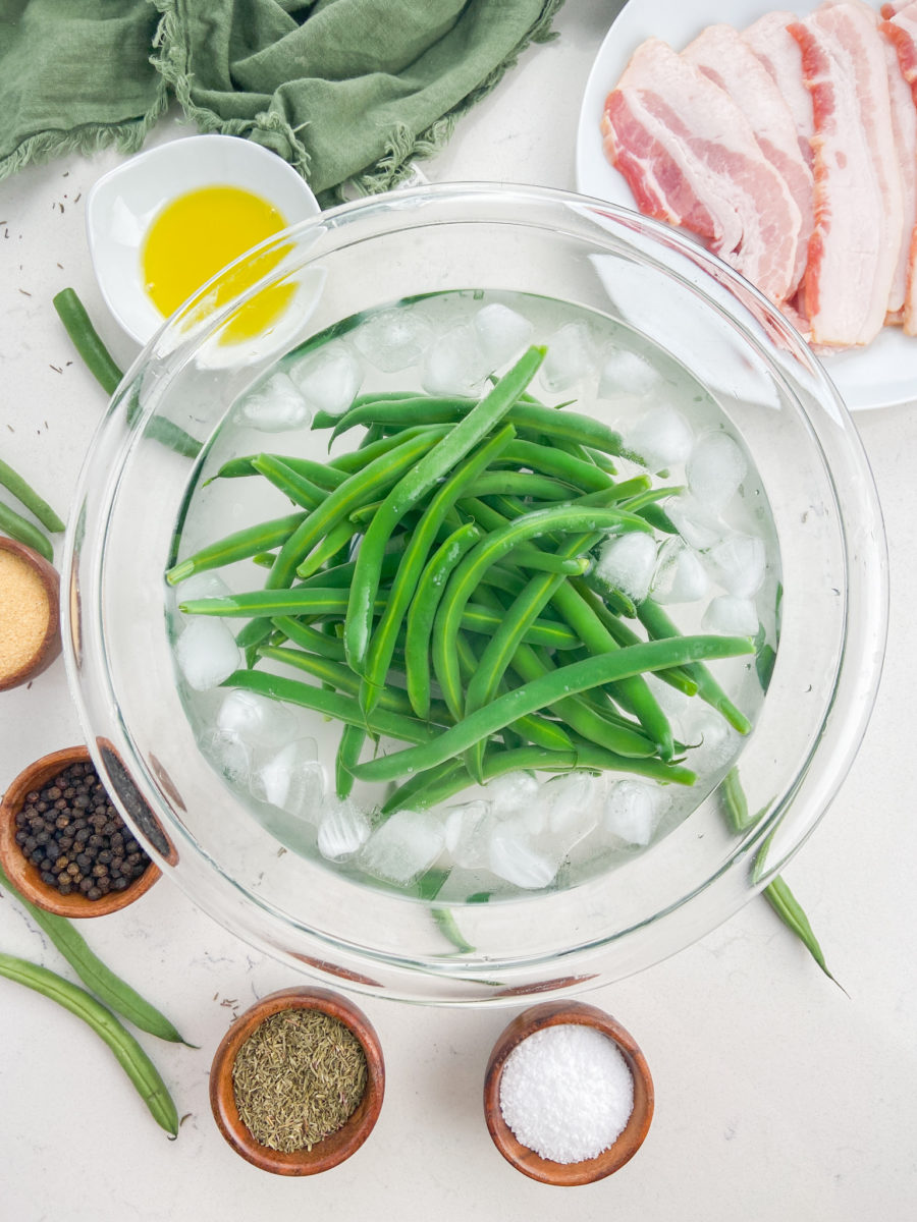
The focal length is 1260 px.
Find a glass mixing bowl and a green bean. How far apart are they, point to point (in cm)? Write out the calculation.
Glass mixing bowl: at (687, 343), depth ≈ 42.5 cm
Green bean: at (552, 691), depth ≈ 36.4 cm
Offset across the image ≈ 12.4 cm
Depth offset = 42.5 - 36.4 = 6.1 cm
Straight-line distance = √(offset across the image² + depth offset²) = √(12.4² + 6.1²) = 13.8 cm
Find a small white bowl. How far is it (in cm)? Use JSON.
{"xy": [159, 185], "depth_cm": 46.4}
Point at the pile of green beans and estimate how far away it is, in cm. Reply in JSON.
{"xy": [460, 597], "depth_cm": 36.7}
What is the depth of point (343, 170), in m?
0.46
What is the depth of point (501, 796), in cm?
39.7
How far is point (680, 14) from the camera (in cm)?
47.0
